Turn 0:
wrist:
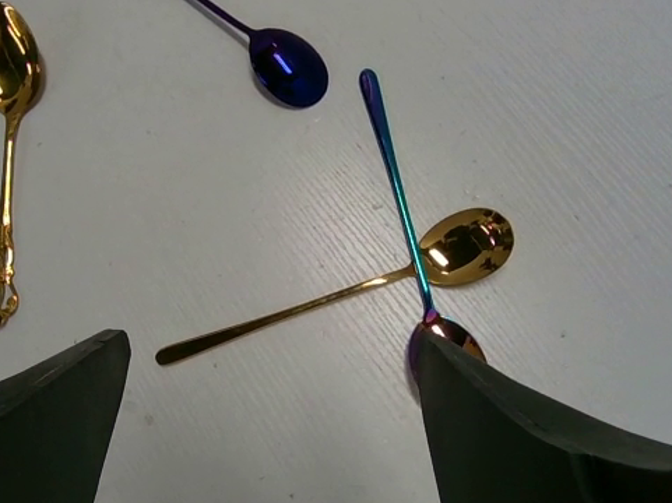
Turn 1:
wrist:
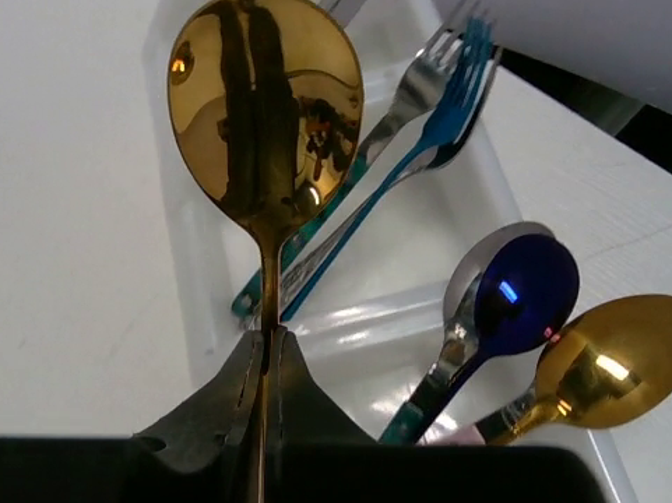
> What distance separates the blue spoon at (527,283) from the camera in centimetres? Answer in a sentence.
The depth of the blue spoon at (527,283) is 24 cm.
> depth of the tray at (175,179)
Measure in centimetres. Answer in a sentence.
The depth at the tray at (175,179) is 32 cm.
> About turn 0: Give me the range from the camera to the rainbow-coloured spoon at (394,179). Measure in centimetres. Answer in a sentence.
Along the camera's viewing axis, the rainbow-coloured spoon at (394,179) is 33 cm out.
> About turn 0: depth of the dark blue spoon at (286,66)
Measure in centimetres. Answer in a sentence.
The distance between the lens and the dark blue spoon at (286,66) is 34 cm.
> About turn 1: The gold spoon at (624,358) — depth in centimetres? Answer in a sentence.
The photo places the gold spoon at (624,358) at a depth of 22 cm.
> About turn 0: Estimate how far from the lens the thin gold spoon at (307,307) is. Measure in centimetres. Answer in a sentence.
The thin gold spoon at (307,307) has a depth from the camera of 31 cm.
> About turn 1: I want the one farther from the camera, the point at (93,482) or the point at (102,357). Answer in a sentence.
Between the point at (93,482) and the point at (102,357), the one lying at greater depth is the point at (102,357).
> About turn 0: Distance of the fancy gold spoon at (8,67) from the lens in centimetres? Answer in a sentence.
Along the camera's viewing axis, the fancy gold spoon at (8,67) is 33 cm out.
